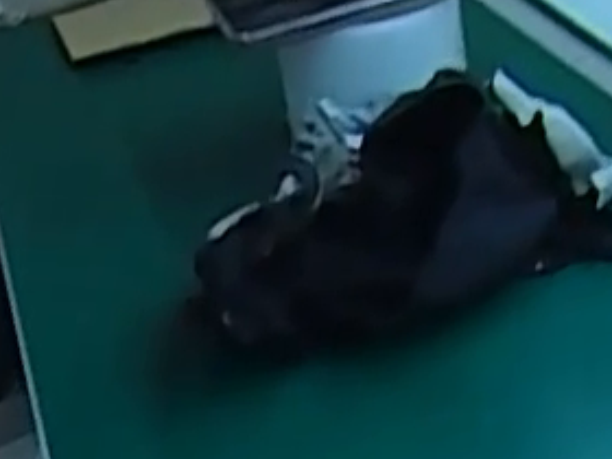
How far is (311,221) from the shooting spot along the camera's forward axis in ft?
1.627

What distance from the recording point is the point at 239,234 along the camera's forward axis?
1.535 feet

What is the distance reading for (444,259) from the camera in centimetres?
47.1

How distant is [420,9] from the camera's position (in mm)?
584

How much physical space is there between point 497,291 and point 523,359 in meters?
0.035

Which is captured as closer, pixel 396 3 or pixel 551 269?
pixel 551 269

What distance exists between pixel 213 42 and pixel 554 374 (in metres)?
0.341

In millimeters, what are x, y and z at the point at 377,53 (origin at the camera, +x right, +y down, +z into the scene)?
(31, -77, 582)

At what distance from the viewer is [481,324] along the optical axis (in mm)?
493

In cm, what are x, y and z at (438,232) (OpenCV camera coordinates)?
(4.7, 0.1, 46.7)

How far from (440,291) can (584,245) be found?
70 mm

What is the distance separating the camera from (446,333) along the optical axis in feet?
1.611

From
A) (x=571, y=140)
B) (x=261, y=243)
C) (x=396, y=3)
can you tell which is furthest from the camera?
(x=396, y=3)

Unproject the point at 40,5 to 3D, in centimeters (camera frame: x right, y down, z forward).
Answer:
(-17.3, -14.7, 88.5)

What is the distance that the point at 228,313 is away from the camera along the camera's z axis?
455 millimetres

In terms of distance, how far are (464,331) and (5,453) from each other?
48.6 cm

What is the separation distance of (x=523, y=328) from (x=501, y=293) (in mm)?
19

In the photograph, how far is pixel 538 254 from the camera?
0.504m

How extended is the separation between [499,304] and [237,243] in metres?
0.103

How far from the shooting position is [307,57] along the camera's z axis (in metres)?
0.572

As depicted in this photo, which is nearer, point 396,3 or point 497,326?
point 497,326

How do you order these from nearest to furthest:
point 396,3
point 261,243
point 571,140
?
1. point 261,243
2. point 571,140
3. point 396,3

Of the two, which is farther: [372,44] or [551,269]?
[372,44]
